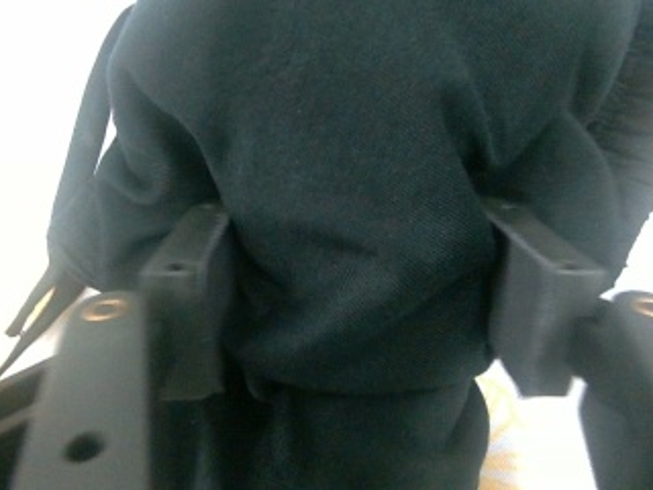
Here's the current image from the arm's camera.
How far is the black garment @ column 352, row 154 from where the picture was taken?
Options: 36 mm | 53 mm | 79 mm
79 mm
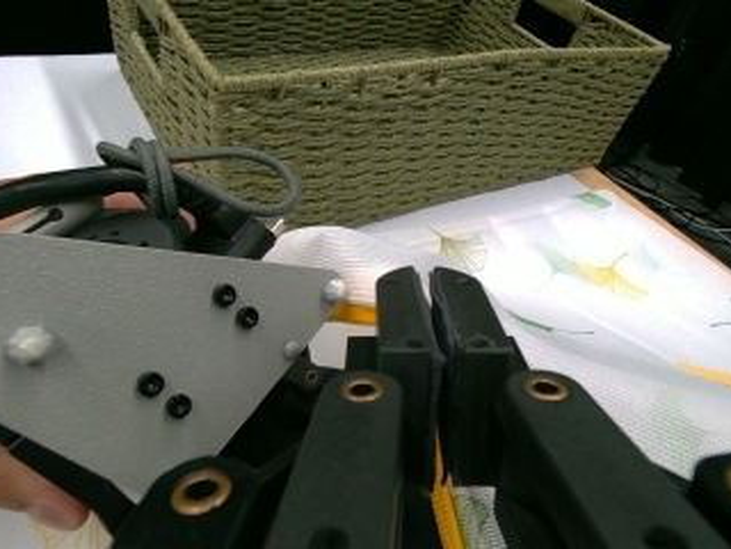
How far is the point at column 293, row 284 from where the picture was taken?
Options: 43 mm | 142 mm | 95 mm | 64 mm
95 mm
